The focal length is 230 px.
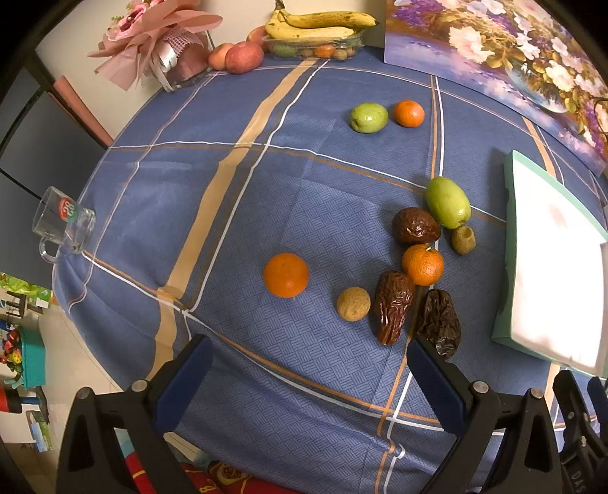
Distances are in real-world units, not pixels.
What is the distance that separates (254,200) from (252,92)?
225 mm

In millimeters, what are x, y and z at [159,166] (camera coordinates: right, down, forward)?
(-216, -148, 269)

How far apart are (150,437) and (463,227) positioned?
0.244m

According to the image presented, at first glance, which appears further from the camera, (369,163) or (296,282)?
(369,163)

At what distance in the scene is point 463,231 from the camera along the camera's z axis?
0.174 metres

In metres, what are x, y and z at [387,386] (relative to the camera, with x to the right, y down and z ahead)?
(0.064, 0.096, 0.163)

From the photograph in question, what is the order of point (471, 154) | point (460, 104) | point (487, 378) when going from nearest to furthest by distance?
point (487, 378) → point (471, 154) → point (460, 104)

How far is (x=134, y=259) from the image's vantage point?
0.229m

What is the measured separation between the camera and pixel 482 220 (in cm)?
18.9

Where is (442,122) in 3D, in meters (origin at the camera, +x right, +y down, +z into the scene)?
(0.180, -0.193, 0.227)

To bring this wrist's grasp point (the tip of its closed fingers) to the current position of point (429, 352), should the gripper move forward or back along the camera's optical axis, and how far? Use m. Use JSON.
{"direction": "back", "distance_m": 0.046}

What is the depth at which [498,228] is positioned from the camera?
184 mm

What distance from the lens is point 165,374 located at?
0.222ft

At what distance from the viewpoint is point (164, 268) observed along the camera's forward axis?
8.65 inches

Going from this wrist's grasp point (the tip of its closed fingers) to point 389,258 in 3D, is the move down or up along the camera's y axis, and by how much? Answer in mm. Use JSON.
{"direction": "up", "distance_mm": 43}

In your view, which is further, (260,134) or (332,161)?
(260,134)

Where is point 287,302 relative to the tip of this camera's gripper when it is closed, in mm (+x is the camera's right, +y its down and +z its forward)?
(-16, -5, 63)

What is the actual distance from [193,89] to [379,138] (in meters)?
0.400

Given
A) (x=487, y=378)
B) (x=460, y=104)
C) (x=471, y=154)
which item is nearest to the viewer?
(x=487, y=378)

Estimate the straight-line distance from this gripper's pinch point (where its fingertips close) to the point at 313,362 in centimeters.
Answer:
6.2

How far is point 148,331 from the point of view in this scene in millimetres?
201

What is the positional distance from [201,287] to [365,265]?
0.153 metres

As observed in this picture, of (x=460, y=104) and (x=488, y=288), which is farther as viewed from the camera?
(x=460, y=104)

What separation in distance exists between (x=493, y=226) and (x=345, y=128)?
201mm

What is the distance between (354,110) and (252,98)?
173 mm

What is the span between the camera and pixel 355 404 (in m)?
0.161

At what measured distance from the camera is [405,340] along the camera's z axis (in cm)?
17.1
